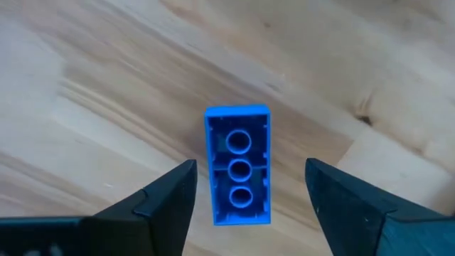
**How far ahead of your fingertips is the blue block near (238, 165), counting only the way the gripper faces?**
0.015 metres

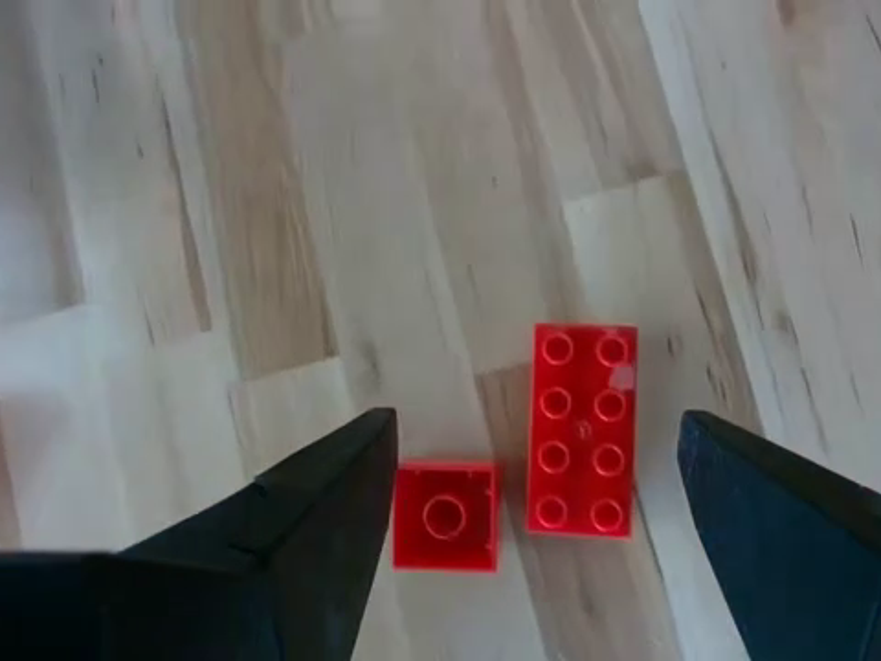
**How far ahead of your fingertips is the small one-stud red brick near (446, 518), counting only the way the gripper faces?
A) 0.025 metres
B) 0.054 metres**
B

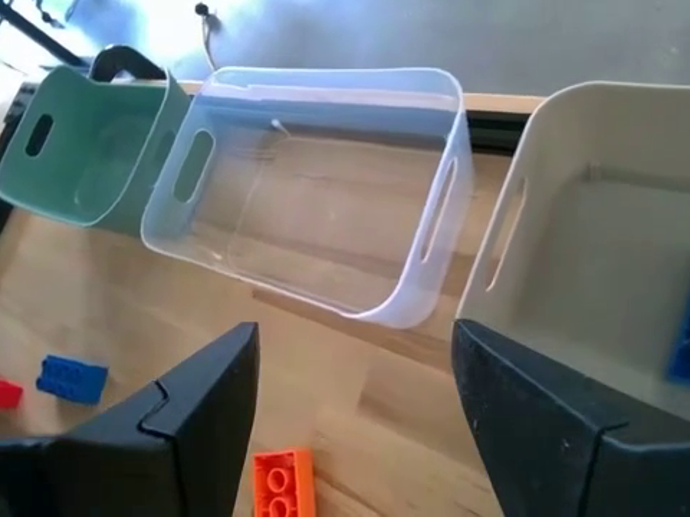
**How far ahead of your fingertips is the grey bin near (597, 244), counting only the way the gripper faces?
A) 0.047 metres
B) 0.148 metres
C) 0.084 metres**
B

